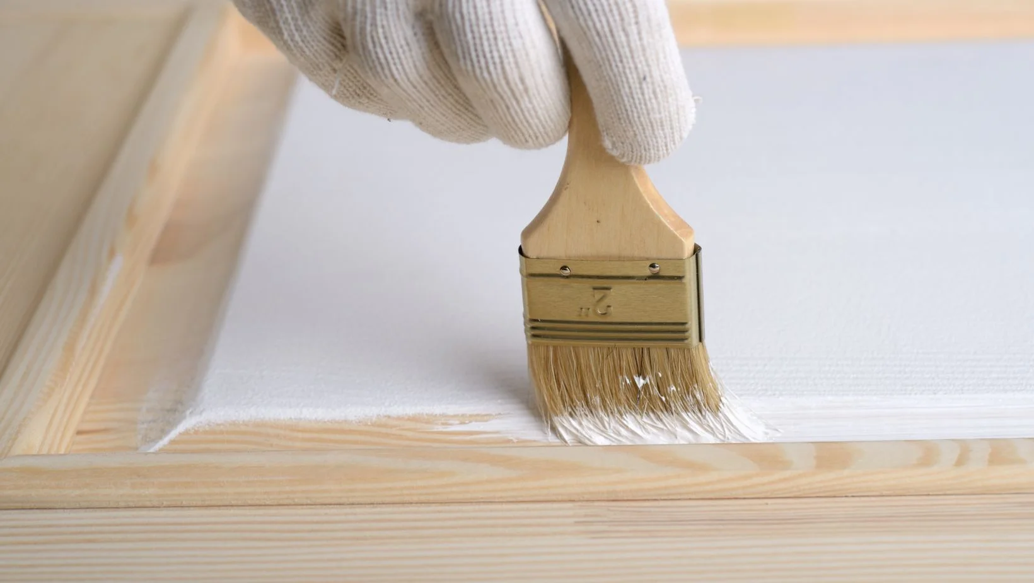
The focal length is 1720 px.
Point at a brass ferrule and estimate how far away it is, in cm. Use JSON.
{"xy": [613, 301], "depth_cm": 49.7}
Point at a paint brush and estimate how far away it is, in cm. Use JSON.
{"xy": [620, 306], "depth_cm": 49.7}
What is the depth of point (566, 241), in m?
0.492
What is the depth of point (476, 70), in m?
0.447
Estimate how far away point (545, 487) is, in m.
0.463
